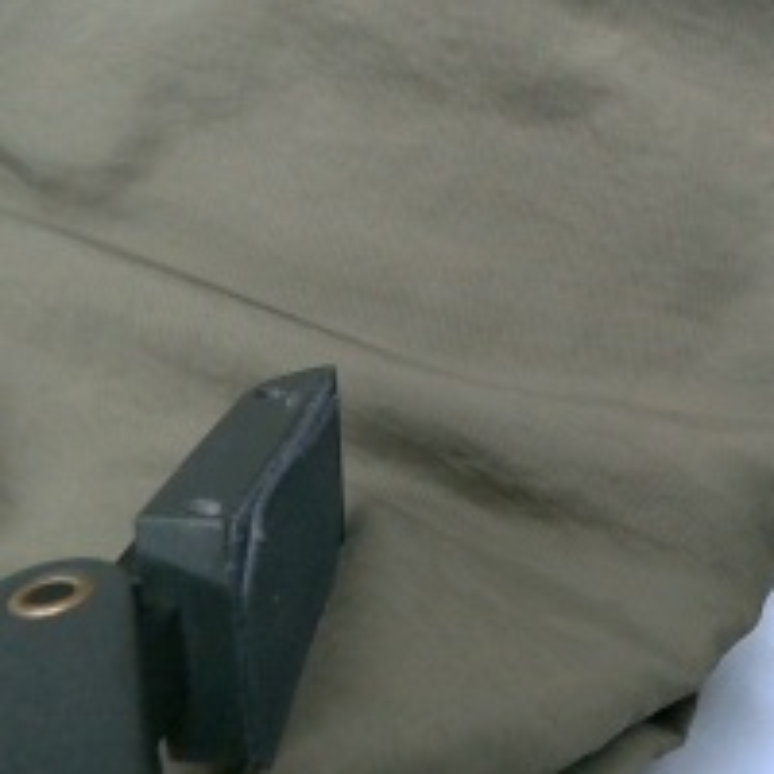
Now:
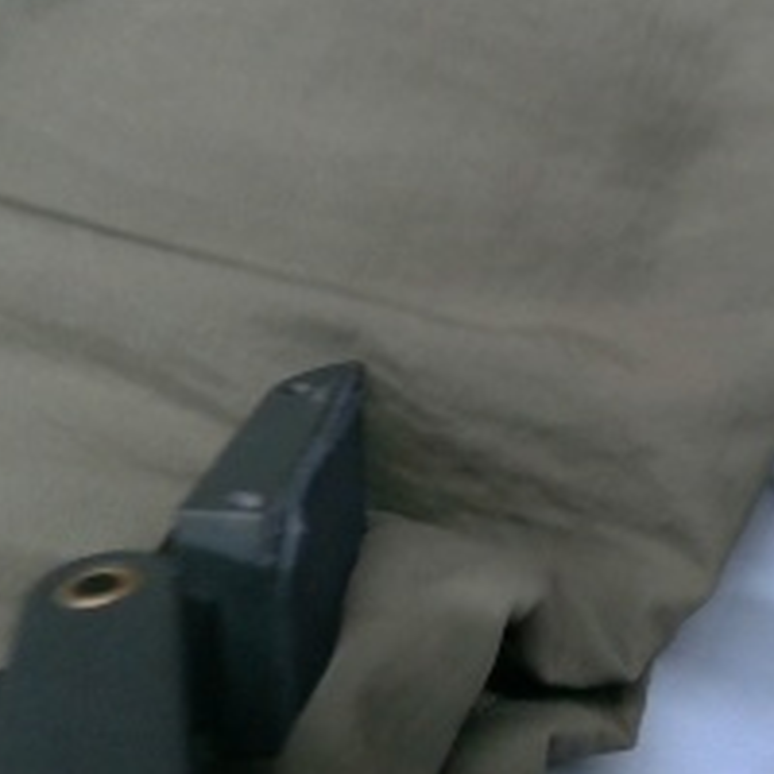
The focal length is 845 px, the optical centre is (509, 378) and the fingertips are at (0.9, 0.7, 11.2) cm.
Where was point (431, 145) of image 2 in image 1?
[528, 267]
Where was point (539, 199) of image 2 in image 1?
[612, 319]
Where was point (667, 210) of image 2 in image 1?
[712, 336]
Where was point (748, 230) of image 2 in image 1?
out of view
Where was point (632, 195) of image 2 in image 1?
[686, 323]
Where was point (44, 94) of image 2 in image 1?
[202, 189]
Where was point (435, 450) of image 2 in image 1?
[516, 498]
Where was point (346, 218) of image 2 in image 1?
[454, 315]
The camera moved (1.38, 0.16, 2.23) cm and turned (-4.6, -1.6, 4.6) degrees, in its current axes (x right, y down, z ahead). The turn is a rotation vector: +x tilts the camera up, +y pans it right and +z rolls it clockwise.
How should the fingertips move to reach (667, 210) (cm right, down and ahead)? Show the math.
In image 1: (712, 336)
Lens distortion: small
Without the rotation = (712, 336) rotated by (4.6, 1.6, -4.6) degrees = (732, 250)
Shift in x = 732 − 667 = 65 px
Pixels from centre = 732 − 509 = 223 px
Depth = (focal length × move right − pixels from centre × move ahead) ÷ shift = (845 × 1.38 − 223 × 2.23) ÷ 65 = (1166.1 − 497.29) ÷ 65 = 668.81 ÷ 65 = 10.3 cm
Right of the camera = (x − centre x) × depth ÷ focal length = (667 − 509) × 10.3 ÷ 845 = 1.9 cm
Down from the camera = (y − centre y) × depth ÷ focal length = (210 − 378) × 10.3 ÷ 845 = -2.0 cm
From the fingertips = (right, down, depth) − fingertips = (1.9, -2.0, 10.3) − (0.9, 0.7, 11.2) = (1.0, -2.7, -0.9) cm
Between the fingers? no
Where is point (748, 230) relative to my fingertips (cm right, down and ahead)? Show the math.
In image 1: out of view, so can't triangulate
Depth by eye ≈ 10.6 cm
Right of the camera = (x − centre x) × depth ÷ focal length = (748 − 509) × 10.6 ÷ 845 = 3.0 cm
Down from the camera = (y − centre y) × depth ÷ focal length = (230 − 378) × 10.6 ÷ 845 = -1.9 cm
From the fingertips = (right, down, depth) − fingertips = (3.0, -1.9, 10.6) − (0.9, 0.7, 11.2) = (2.1, -2.6, -0.6) cm
Between the fingers? no
